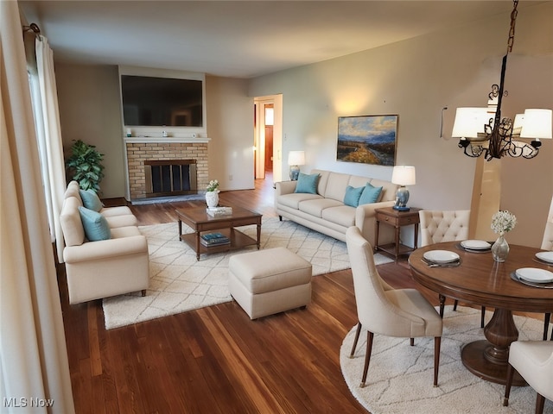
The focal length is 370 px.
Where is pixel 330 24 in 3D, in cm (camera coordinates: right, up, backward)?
(64, 215, -435)

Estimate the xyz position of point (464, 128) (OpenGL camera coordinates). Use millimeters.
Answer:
(1379, 580, -2713)

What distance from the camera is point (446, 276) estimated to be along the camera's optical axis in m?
2.29

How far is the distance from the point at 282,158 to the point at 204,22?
427cm

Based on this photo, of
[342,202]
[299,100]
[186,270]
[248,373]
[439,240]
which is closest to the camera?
[248,373]

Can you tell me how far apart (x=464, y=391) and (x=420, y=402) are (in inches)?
13.2

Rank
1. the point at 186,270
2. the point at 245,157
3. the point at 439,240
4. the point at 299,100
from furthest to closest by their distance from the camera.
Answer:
the point at 245,157 > the point at 299,100 > the point at 186,270 > the point at 439,240

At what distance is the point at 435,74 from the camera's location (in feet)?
15.4

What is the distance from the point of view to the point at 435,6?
3.69 meters

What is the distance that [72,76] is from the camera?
7.68 m

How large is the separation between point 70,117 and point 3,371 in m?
7.83

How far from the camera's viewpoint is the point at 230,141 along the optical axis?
9594 mm

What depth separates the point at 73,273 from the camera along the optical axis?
3240mm

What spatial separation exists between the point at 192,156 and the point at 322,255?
505 cm

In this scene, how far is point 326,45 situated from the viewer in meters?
5.43

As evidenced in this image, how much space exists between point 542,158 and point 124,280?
4.38m

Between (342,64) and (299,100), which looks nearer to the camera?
(342,64)

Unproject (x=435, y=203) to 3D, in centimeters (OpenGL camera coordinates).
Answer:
(209, 4, -488)

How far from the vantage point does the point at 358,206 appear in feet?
16.8

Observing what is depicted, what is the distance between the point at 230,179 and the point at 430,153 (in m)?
5.90

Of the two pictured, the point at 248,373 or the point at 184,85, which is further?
the point at 184,85

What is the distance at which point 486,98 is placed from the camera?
4148 mm
